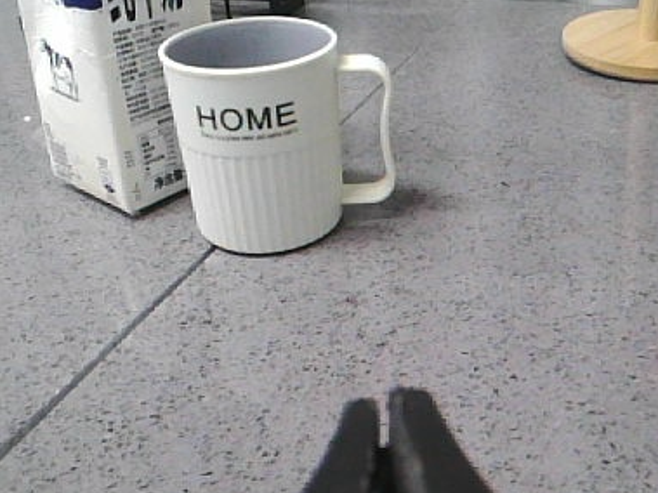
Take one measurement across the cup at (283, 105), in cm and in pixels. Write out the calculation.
Actual size ≈ 11.5 cm
Edges: (264, 16), (313, 242)
Apparent size = √((313 - 264)² + (242 - 16)²) = 231 px
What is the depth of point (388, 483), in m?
0.092
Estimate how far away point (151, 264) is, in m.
0.416
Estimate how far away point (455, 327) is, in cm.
36.3
